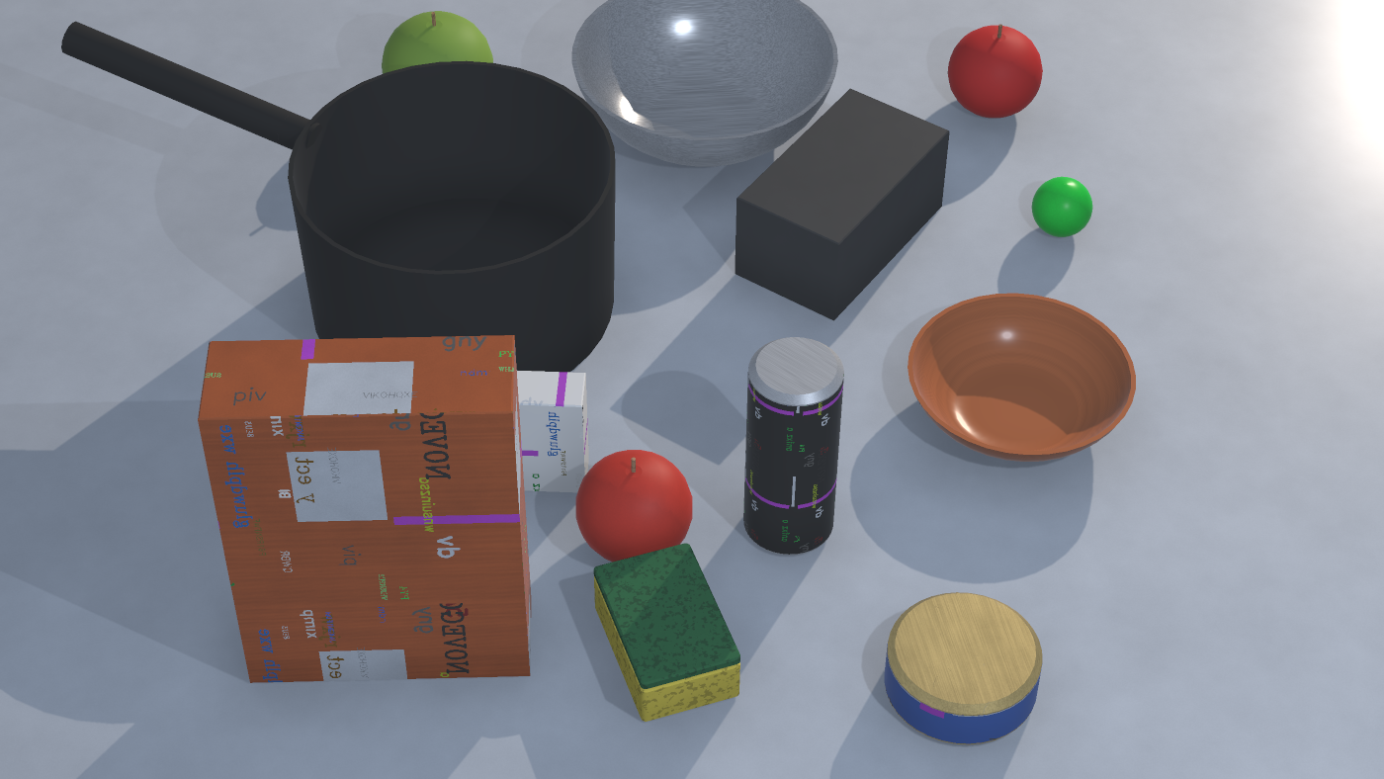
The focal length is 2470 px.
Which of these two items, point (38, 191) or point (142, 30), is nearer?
point (38, 191)

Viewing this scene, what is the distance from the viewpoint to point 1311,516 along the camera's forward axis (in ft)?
4.806

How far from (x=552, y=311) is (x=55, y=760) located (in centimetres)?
39.2

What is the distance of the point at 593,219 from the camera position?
1479mm

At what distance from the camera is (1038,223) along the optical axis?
5.329ft

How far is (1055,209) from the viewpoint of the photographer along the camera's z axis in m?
1.609

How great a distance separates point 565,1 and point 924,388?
0.478m

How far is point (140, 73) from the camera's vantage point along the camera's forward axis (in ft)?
5.067

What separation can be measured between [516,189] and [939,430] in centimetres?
33.8

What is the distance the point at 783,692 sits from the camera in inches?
53.99

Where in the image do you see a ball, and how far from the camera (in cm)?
(1062,207), 160.7 cm

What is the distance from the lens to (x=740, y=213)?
1568 mm

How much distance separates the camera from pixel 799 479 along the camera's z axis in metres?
1.389

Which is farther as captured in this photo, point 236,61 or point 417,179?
point 236,61

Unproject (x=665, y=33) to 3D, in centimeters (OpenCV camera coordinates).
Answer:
(-1.9, -25.2, 174.4)

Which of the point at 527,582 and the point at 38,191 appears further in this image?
the point at 38,191

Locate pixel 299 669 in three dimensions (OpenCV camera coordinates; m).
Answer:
(-0.218, 0.155, 1.366)

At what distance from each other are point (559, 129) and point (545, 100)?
0.022 meters

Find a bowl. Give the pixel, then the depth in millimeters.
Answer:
[1021, 376], 1540 millimeters
